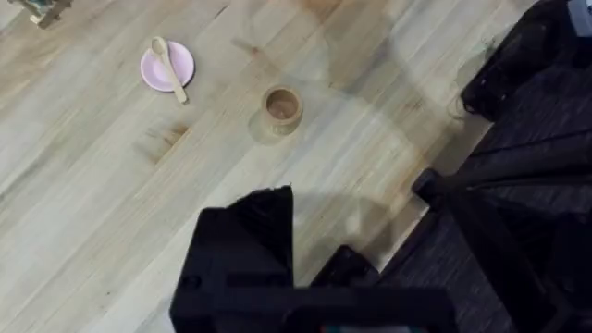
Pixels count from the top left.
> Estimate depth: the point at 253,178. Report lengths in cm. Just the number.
50.2
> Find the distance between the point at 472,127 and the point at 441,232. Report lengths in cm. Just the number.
88.6
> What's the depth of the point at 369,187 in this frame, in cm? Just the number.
51.0
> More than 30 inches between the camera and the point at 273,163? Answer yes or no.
No.
